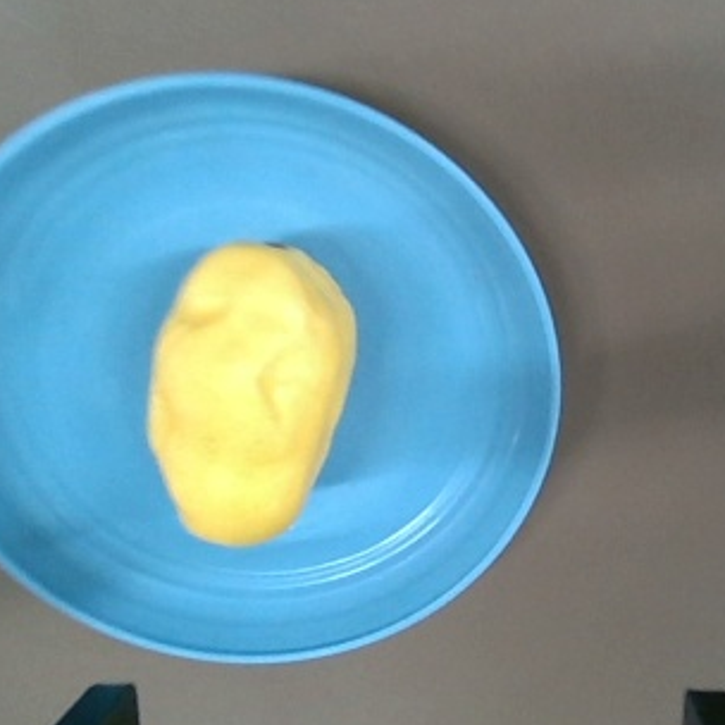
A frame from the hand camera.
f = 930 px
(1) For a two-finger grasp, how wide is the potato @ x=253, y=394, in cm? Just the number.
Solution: 5.2
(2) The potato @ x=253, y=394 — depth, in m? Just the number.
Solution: 0.247
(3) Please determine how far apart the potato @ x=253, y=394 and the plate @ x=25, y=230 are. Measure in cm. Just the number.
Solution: 9.6
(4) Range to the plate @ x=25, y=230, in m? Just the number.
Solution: 0.277
